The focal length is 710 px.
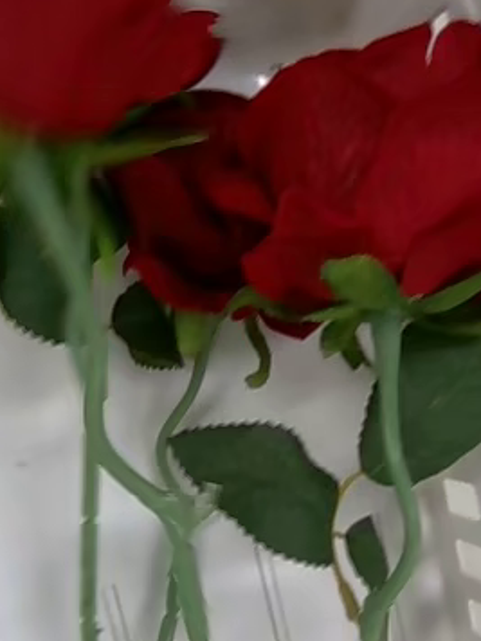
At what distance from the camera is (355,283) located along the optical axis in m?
0.166

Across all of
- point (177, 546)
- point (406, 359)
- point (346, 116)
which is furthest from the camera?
point (177, 546)

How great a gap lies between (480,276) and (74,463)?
0.522 ft

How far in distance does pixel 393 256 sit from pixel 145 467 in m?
0.136

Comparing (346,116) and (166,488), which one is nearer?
(346,116)

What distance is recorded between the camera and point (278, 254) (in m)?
0.170

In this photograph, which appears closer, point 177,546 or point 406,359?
point 406,359

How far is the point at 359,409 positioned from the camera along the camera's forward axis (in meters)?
0.275

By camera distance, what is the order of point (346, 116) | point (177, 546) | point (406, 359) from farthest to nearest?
1. point (177, 546)
2. point (406, 359)
3. point (346, 116)

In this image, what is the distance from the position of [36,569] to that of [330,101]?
7.47 inches

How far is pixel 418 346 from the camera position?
19.5 centimetres

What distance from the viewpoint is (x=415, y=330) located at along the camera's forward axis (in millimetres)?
195

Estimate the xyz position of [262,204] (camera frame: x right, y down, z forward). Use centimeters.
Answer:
(0.6, -2.9, 18.2)

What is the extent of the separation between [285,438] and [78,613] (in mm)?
122

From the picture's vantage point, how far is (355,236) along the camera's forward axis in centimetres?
16.6

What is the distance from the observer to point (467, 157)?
16.3 centimetres

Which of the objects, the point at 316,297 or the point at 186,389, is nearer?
the point at 316,297

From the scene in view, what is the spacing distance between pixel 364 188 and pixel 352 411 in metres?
0.130

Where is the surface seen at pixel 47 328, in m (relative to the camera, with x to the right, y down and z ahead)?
(-0.056, 0.003, 0.210)

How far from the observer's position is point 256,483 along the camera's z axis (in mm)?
184

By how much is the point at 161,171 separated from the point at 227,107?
0.027 metres

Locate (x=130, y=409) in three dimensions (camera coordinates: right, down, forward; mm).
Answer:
(-41, 33, 261)

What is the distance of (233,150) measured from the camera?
19.6 cm
